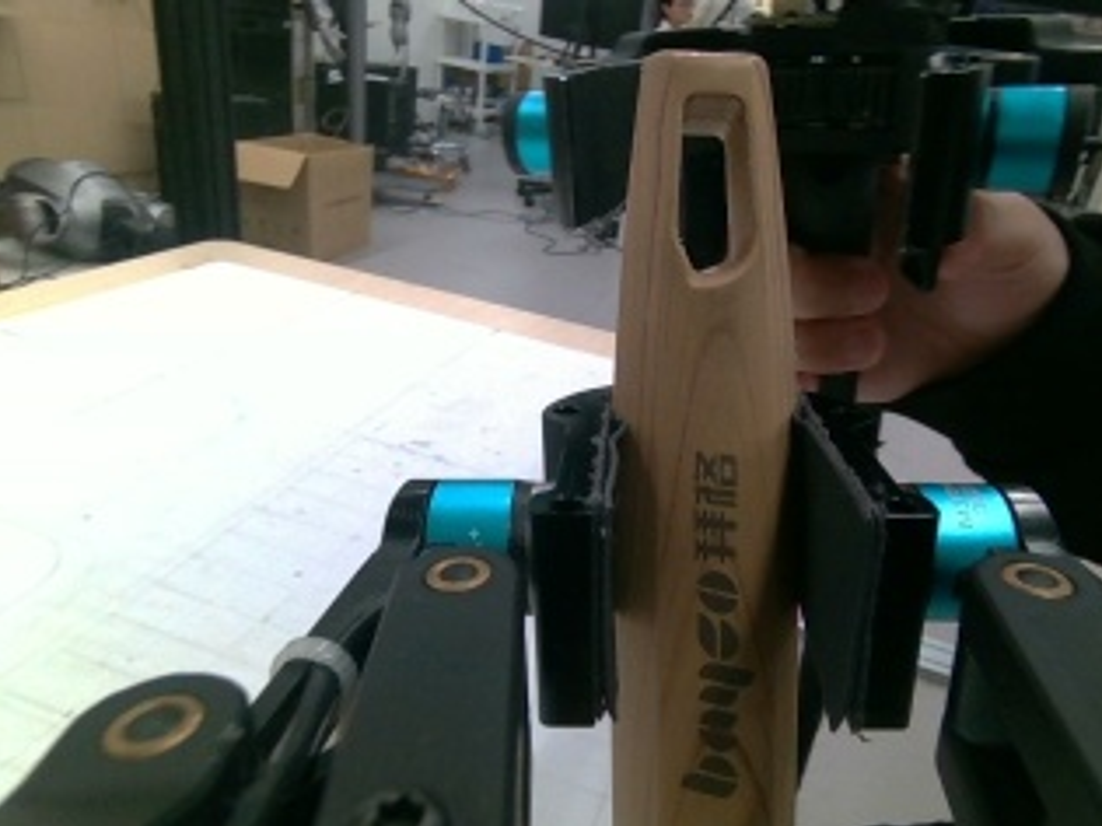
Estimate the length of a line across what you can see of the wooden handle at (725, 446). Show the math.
True size ≈ 1.8 cm
Endpoints: (620, 446), (788, 446)
Size in pixels = 788 − 620 = 168 px
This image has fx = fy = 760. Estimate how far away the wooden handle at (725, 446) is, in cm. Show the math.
Distance from the camera = focal length × true size / size in pixels = 760 × 1.8 / 168 = 8.1 cm
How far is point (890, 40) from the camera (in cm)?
16.4
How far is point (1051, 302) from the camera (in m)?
0.237
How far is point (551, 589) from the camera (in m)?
0.073
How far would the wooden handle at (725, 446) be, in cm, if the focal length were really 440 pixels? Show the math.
Distance from the camera = focal length × true size / size in pixels = 440 × 1.8 / 168 = 4.7 cm
